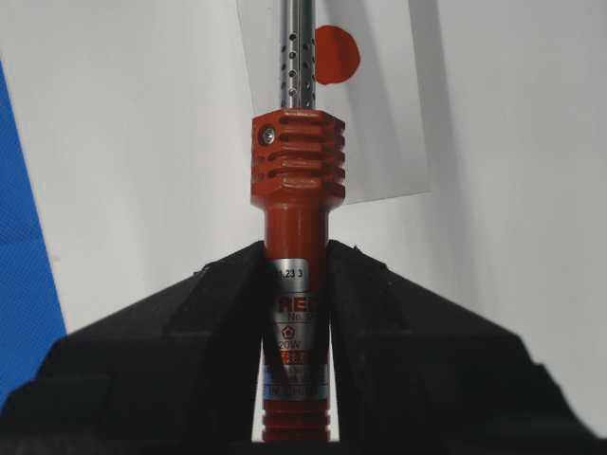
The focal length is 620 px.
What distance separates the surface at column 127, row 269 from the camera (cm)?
23.3 cm
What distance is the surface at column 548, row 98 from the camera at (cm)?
22.0 cm
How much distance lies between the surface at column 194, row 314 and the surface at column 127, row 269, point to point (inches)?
5.7 in
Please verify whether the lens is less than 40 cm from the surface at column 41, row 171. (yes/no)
yes
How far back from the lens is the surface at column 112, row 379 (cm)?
7.5 cm
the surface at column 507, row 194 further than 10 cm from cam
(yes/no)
yes
